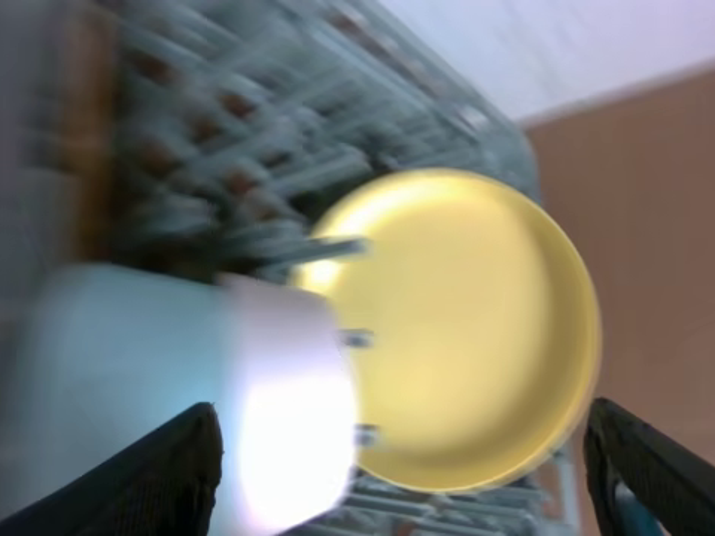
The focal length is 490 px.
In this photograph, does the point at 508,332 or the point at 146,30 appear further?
the point at 508,332

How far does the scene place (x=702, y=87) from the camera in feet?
1.679

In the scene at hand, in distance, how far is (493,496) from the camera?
473 mm

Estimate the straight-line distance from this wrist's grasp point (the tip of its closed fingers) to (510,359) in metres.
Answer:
0.234

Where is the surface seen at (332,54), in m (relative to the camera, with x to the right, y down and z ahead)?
(-0.016, -0.143, 0.325)

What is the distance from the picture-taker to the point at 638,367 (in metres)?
0.522

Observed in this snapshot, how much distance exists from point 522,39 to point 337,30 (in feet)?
0.813

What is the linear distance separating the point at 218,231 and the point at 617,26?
1.428 feet

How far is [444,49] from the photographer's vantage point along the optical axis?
0.483 metres

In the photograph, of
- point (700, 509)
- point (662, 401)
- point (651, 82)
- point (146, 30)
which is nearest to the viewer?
point (700, 509)

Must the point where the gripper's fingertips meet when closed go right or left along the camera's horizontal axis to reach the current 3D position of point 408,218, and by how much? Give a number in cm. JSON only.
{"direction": "right", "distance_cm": 2.8}

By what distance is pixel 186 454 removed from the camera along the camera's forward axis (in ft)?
0.276

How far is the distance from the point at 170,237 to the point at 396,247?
0.451 feet

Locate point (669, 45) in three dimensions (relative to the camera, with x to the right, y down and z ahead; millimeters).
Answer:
(329, -235, 482)

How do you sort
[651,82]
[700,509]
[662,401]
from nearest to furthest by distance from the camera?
[700,509], [662,401], [651,82]

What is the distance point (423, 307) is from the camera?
31.8cm

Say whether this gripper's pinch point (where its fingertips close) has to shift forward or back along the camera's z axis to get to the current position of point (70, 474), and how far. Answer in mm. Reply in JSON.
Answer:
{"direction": "forward", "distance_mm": 41}

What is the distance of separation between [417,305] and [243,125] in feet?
0.518

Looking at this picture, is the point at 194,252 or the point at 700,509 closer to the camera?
the point at 700,509

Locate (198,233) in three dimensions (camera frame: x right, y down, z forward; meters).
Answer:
(-0.088, -0.020, 0.277)

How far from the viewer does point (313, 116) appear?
0.332m

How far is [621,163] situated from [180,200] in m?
0.512

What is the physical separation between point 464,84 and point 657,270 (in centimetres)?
30.3

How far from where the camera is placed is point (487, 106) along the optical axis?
503 millimetres

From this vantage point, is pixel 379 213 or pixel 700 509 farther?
pixel 379 213

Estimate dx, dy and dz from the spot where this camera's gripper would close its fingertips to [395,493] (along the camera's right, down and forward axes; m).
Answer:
(0.023, 0.139, 0.275)

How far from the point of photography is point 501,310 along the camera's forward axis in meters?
0.312
